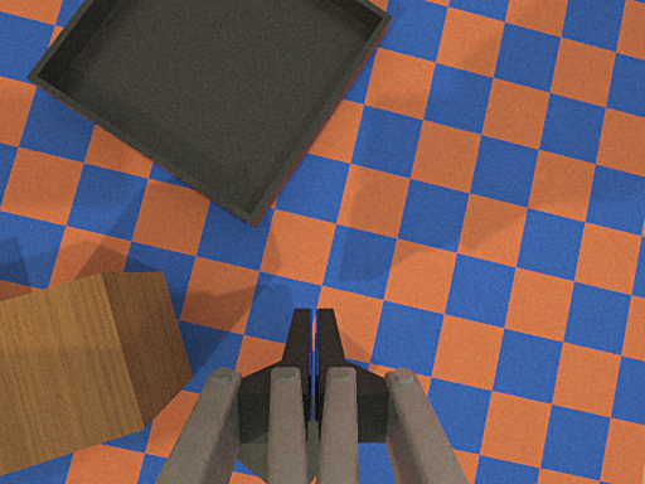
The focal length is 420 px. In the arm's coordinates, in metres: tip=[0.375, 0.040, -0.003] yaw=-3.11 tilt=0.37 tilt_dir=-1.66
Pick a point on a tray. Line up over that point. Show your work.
Tray: pixel (214, 83)
Where the gripper would land: (310, 317)
Offset right in the picture ~ -0.039 m
Offset up in the picture ~ 0.094 m
Picture right, in the arm's axes = (cos(yaw), sin(yaw)) = (cos(-3.11), sin(-3.11)) = (-1.000, -0.032)
Picture up, in the arm's axes = (-sin(yaw), cos(yaw)) = (0.032, -1.000)
Move = offset right * picture right + offset up * picture up = -0.039 * (-1.000, -0.032) + 0.094 * (0.032, -1.000) = (0.042, -0.093) m
Goal = tip + move = (0.375, 0.040) + (0.042, -0.093) = (0.417, -0.053) m
Length of the move = sqrt(0.042**2 + (-0.093)**2) = 0.102 m
Lined up already (within 0.02 m)? 0.102 >= 0.02, so no
